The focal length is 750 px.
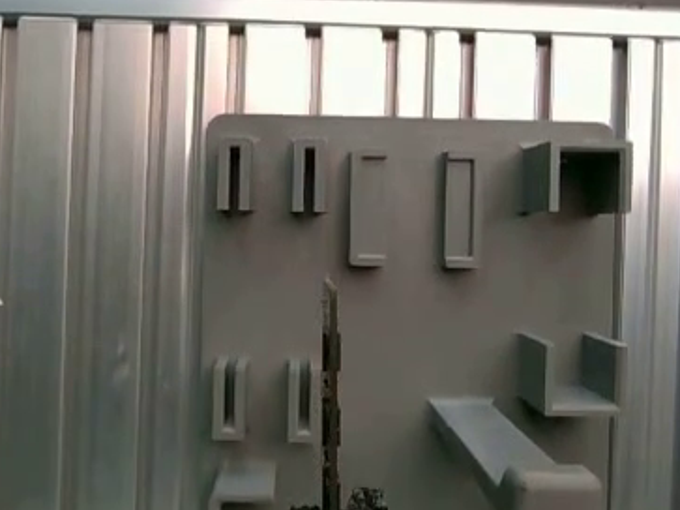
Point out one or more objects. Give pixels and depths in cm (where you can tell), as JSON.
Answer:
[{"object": "plate", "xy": [407, 330], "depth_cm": 38.0}, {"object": "ram", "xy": [332, 368]}]

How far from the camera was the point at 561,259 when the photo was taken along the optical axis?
385 millimetres

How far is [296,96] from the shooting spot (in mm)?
377

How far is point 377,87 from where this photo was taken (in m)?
0.38

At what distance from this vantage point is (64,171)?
370mm

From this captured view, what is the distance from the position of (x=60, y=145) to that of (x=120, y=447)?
0.16 m

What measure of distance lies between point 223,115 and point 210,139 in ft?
0.05

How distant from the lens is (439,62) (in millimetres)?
382

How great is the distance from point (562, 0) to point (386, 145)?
0.394 ft

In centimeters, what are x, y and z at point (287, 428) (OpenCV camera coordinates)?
(-2.6, 8.3, 35.8)

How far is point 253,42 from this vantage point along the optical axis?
1.228ft

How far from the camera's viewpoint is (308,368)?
37.0cm

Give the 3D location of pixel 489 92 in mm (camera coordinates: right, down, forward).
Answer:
(76, -83, 385)

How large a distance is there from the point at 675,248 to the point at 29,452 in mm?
349

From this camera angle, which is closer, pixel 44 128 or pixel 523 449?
pixel 523 449

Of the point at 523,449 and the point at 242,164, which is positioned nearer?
the point at 523,449

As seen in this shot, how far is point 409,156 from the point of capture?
1.234 ft

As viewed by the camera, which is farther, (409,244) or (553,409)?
(409,244)
